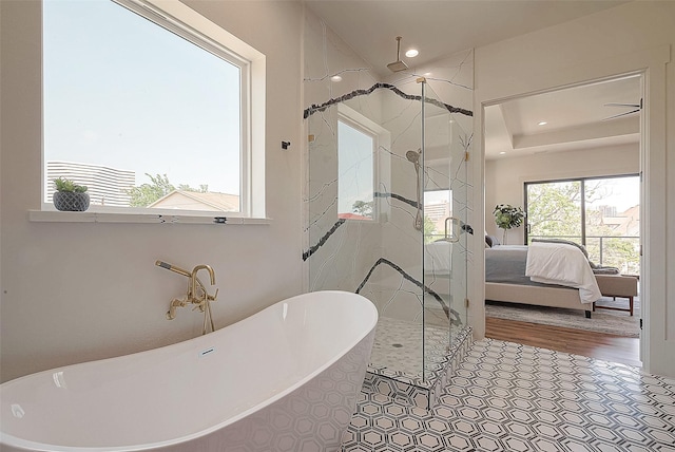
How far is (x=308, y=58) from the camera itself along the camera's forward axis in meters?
2.40

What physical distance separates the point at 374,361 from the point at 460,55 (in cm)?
280

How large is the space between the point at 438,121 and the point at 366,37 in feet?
3.21

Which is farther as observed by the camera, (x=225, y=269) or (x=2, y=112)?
(x=225, y=269)

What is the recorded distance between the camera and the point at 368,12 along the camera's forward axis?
2.42 meters

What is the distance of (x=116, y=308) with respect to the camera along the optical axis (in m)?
1.35

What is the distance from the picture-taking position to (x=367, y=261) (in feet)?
9.49

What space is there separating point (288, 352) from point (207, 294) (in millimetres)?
556

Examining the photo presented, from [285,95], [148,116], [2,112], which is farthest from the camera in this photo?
[285,95]

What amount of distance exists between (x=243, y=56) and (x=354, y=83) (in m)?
1.25

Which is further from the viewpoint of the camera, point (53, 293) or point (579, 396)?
point (579, 396)

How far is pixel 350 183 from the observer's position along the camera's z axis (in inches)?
107

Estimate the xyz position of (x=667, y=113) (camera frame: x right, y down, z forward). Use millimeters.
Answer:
(2268, -773, 2166)

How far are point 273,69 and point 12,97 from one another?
139cm

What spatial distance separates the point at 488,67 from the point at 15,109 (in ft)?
10.5

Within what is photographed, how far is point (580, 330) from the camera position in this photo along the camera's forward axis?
10.3 ft

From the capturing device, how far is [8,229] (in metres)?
1.08

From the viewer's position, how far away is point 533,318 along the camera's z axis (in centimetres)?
351

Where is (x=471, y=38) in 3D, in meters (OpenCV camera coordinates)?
(1.17, -1.63, 2.75)

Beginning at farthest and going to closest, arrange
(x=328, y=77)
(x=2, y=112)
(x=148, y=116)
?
(x=328, y=77)
(x=148, y=116)
(x=2, y=112)

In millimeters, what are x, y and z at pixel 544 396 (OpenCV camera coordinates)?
(1242, 1021, 1887)

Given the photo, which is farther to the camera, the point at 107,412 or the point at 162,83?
the point at 162,83

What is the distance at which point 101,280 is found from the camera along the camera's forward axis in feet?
4.27
